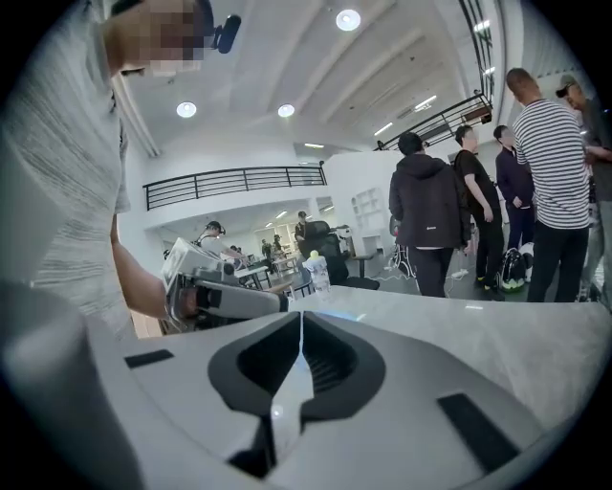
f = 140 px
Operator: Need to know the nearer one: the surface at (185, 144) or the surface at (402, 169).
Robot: surface at (402, 169)
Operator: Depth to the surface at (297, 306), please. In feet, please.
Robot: 2.1
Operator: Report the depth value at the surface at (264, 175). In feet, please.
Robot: 14.2
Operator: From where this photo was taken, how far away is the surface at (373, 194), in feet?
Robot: 12.2
